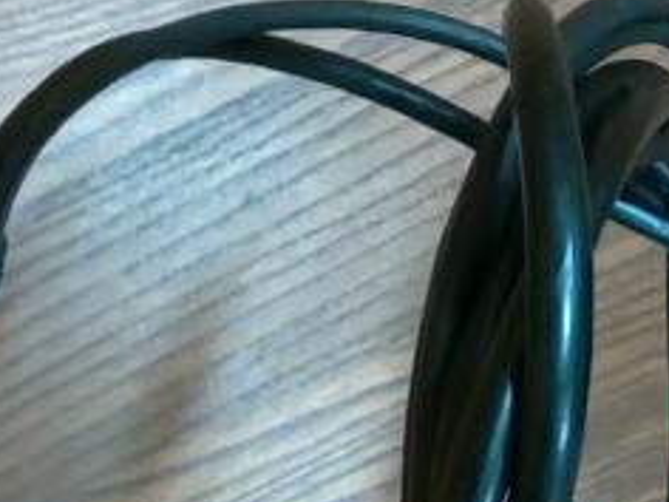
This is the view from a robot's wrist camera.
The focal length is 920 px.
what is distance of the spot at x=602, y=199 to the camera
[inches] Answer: roughly 4 in
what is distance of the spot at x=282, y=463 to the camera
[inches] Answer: roughly 12 in
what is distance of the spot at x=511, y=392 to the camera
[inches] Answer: roughly 3 in
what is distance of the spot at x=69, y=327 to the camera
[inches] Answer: roughly 12 in
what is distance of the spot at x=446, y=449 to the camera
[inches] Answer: roughly 3 in
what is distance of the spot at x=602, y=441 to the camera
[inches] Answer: roughly 13 in
